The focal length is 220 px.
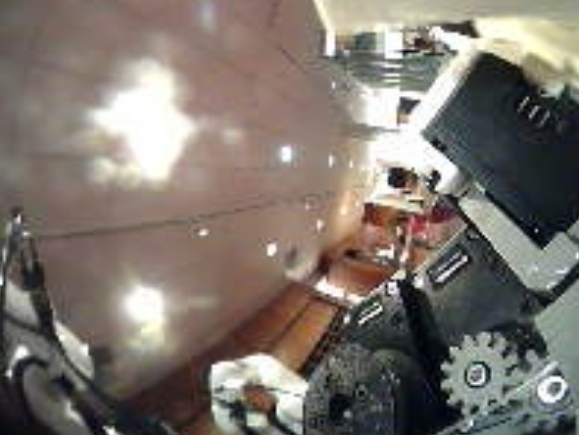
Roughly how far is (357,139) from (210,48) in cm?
490.0

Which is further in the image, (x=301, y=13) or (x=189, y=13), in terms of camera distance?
(x=301, y=13)

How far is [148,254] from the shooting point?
88.19 inches

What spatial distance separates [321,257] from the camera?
6.206 m

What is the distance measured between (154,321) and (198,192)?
1.679m

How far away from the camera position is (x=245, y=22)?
203.8 cm

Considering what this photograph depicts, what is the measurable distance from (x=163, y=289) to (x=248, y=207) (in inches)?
62.57

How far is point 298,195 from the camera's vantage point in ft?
14.313

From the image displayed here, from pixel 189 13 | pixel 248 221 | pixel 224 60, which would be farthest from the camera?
pixel 248 221

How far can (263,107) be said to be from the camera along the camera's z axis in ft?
9.489

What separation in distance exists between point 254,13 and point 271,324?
15.857ft

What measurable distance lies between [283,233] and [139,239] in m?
2.638

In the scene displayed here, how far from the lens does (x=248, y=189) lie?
3.222 meters

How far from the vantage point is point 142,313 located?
7.601 feet

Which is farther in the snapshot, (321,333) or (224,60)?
(321,333)

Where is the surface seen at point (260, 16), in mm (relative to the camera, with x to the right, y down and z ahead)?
(-487, -2524, 2146)

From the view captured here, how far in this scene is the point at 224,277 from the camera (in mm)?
3348

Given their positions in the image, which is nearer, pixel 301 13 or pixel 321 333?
pixel 301 13

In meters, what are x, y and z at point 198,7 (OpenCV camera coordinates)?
(-1.019, -1.980, 1.532)

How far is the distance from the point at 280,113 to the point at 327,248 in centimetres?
417.6

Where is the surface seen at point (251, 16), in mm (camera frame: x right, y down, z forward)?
(-580, -2417, 2056)

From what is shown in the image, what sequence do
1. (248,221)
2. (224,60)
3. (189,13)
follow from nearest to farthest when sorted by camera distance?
(189,13)
(224,60)
(248,221)

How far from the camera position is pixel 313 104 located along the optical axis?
3845 millimetres
